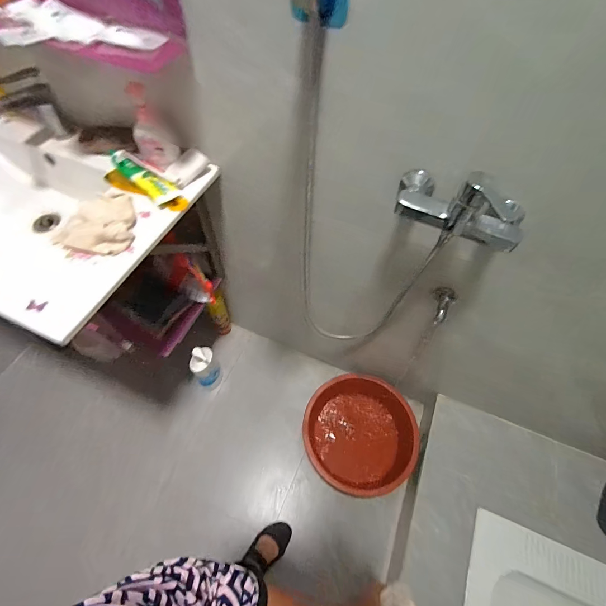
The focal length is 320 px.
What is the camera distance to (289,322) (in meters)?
1.42

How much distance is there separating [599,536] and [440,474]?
0.51m

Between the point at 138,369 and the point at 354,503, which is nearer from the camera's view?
the point at 354,503

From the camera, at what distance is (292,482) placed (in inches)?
43.94

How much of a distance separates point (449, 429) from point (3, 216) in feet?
4.63

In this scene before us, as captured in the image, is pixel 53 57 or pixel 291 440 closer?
pixel 53 57

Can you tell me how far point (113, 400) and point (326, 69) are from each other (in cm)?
129.8

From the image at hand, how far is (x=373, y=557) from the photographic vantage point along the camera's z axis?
3.348ft

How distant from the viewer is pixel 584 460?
3.476 ft

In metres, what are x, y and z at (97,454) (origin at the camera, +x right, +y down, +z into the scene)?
(-0.755, 0.558, 1.188)

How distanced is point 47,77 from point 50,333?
0.62 m

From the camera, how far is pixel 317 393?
115.5 centimetres

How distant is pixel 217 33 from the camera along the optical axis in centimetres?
52.1

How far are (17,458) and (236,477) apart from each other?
797mm

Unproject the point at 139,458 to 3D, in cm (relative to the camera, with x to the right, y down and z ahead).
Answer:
(-60.2, 57.2, 119.2)

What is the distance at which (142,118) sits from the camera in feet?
2.14

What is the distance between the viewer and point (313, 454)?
1.12m

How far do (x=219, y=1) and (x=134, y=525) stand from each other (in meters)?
1.44

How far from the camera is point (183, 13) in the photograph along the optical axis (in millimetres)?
500

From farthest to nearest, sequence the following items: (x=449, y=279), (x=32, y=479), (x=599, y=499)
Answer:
(x=32, y=479), (x=599, y=499), (x=449, y=279)

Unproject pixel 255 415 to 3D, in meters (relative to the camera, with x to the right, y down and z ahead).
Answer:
(-0.178, 0.418, 1.207)

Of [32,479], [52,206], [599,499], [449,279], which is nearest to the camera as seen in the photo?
[449,279]

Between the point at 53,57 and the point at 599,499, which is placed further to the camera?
the point at 599,499
